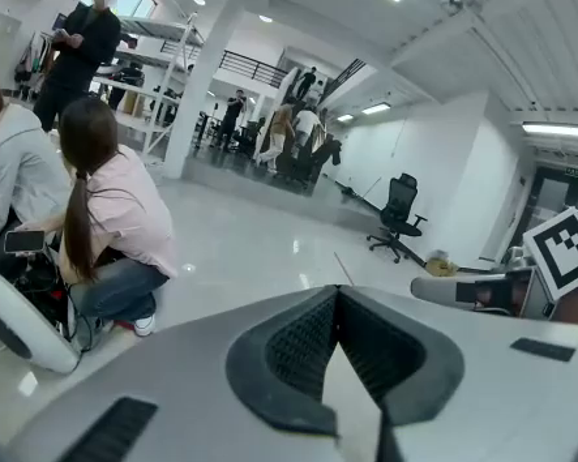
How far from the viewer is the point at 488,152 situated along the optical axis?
172.4cm

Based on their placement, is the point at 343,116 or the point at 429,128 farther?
the point at 343,116

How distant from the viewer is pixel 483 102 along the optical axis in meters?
1.460

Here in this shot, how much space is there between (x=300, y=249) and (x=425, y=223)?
6.331 ft

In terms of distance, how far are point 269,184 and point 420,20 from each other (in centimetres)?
289.5

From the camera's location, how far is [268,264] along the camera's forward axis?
1.588 metres

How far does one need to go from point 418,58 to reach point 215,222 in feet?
10.744

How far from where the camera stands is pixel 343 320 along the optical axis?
0.336 ft

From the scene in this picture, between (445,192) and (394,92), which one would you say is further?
(394,92)

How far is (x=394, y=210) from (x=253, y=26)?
7080mm

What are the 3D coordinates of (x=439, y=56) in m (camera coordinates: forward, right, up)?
(1.393, 1.820, 2.182)

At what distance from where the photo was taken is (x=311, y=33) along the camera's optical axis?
5.951 feet

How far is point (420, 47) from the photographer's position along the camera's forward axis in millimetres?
1326

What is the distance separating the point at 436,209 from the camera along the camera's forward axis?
2.269m

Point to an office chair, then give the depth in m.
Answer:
[398, 214], 2.503 m

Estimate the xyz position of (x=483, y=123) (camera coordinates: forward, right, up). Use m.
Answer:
(1.553, 2.567, 1.370)

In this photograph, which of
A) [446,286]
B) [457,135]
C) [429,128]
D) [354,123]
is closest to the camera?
[446,286]

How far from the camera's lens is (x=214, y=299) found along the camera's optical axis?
111.5 centimetres
